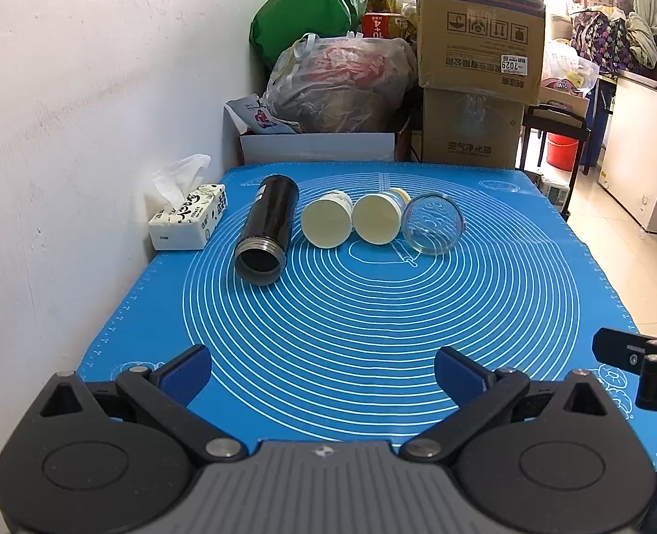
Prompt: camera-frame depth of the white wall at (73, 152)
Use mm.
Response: 313 mm

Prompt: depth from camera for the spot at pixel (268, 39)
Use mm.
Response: 765 mm

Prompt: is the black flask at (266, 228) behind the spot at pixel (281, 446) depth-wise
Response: yes

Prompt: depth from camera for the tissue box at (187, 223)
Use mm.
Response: 461 mm

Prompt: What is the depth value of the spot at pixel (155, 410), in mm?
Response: 70 mm

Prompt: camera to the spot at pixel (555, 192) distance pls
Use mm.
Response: 768 mm

